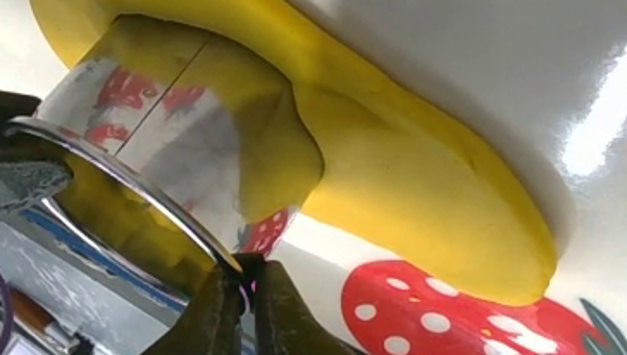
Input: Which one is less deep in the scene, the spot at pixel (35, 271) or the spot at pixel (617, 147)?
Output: the spot at pixel (617, 147)
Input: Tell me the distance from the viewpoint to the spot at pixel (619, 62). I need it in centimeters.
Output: 9.4 centimetres
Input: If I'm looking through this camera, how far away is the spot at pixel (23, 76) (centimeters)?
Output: 21.6 centimetres
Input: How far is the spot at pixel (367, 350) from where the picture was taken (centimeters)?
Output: 20.4 centimetres
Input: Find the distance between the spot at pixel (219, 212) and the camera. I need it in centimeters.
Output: 13.0 centimetres
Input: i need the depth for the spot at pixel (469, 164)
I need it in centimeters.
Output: 12.0 centimetres
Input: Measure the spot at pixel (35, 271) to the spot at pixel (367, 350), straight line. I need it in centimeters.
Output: 42.7 centimetres
